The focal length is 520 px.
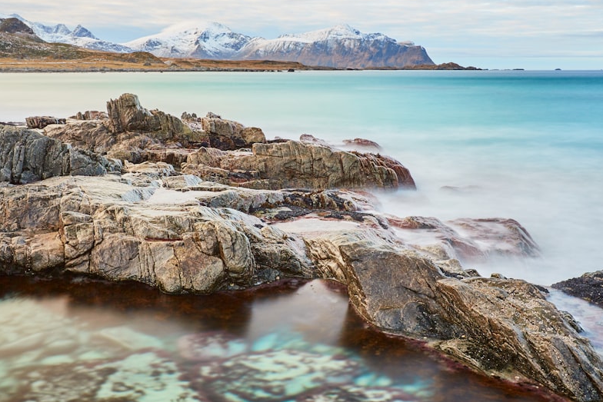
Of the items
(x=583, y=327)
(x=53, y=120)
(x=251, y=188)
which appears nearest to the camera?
(x=583, y=327)

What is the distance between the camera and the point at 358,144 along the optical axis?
34.8m

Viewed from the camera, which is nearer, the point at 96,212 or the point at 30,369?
the point at 30,369

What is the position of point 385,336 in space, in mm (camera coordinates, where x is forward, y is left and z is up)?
(10451, -1673, -2695)

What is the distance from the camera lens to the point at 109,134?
93.0 ft

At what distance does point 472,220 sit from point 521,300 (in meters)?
8.97

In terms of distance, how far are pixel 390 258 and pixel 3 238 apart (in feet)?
31.3

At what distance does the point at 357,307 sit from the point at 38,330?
664 cm

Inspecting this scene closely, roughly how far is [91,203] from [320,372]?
7.83 metres

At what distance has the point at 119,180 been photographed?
1682 cm

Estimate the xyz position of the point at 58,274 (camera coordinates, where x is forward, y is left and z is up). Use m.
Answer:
(12.66, 6.01, -1.80)

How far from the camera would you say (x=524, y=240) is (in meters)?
16.7

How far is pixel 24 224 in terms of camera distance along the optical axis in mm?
13491

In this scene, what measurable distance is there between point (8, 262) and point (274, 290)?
262 inches

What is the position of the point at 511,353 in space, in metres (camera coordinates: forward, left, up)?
(9.17, -3.62, -2.64)

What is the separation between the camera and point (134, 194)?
15012 mm

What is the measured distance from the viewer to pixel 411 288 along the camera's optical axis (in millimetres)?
11003

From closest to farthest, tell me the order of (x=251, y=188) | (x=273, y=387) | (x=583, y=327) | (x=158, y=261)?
1. (x=273, y=387)
2. (x=583, y=327)
3. (x=158, y=261)
4. (x=251, y=188)

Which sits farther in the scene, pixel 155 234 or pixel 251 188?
pixel 251 188

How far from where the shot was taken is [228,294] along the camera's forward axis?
12.1 metres

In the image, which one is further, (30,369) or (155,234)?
(155,234)

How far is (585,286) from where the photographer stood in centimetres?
1222

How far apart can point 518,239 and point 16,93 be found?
76455 mm
